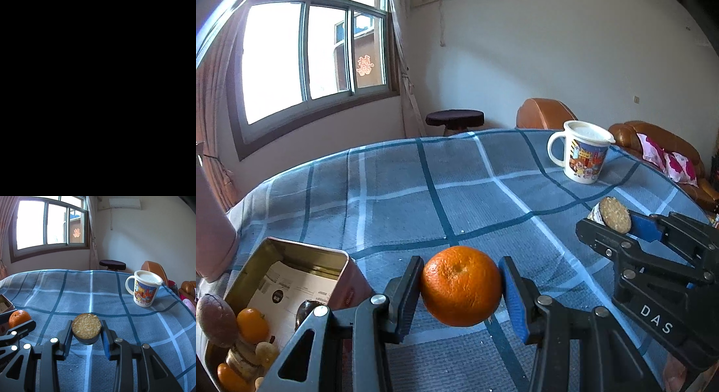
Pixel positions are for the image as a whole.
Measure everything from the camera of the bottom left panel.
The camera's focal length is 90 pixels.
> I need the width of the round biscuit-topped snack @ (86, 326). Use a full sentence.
The estimated width of the round biscuit-topped snack @ (86, 326) is 3.3 centimeters.
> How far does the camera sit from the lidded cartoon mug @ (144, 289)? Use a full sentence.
From the viewpoint of this photo, the lidded cartoon mug @ (144, 289) is 22.4 centimeters away.
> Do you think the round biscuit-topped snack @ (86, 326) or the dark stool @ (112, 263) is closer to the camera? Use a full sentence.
Depth-wise, of the round biscuit-topped snack @ (86, 326) and the dark stool @ (112, 263), the nearer is the round biscuit-topped snack.
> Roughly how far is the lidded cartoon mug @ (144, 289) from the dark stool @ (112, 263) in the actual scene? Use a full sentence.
distance from the lidded cartoon mug @ (144, 289) to the dark stool @ (112, 263) is roughly 177.0 centimeters
